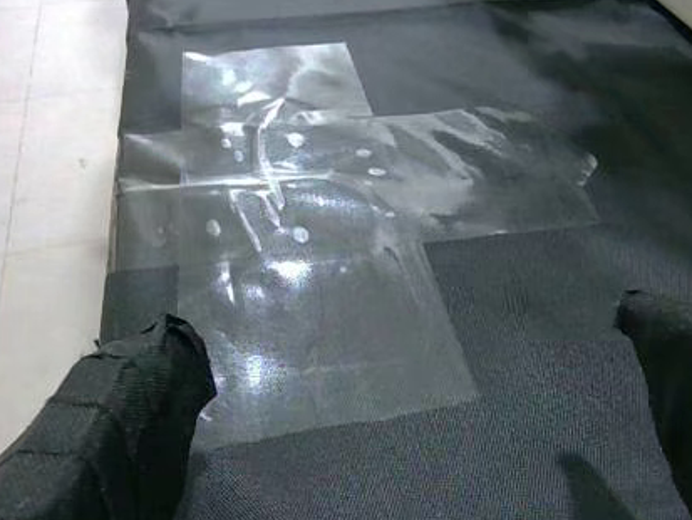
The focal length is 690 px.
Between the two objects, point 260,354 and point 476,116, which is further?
point 476,116

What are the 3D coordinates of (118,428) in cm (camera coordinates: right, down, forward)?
(-2.4, 1.8, 7.2)

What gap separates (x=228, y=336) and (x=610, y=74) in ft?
0.53

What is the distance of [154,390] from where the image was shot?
0.272 ft

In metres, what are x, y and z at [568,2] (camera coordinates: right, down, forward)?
(0.089, -0.102, 0.267)

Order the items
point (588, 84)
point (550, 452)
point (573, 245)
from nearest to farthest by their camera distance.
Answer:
point (550, 452) → point (573, 245) → point (588, 84)

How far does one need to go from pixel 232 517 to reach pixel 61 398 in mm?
46

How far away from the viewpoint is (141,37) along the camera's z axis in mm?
247

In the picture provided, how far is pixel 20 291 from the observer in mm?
1144

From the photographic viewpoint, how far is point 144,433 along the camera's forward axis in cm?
7.9

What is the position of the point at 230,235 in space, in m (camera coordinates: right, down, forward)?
(-0.027, -0.006, 0.164)

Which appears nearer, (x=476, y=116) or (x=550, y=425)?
(x=550, y=425)

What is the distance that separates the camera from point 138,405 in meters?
0.08

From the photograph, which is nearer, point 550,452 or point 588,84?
point 550,452

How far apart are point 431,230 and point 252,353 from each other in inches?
2.16

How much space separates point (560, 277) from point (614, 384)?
3.0 cm

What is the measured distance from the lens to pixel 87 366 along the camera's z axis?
0.267ft

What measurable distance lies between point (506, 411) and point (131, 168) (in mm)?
120

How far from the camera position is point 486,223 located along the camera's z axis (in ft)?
0.55

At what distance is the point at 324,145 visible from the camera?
192 millimetres

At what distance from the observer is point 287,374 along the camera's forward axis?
133mm

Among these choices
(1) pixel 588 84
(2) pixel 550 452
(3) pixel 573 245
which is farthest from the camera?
(1) pixel 588 84

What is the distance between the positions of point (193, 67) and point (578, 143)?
12.6cm
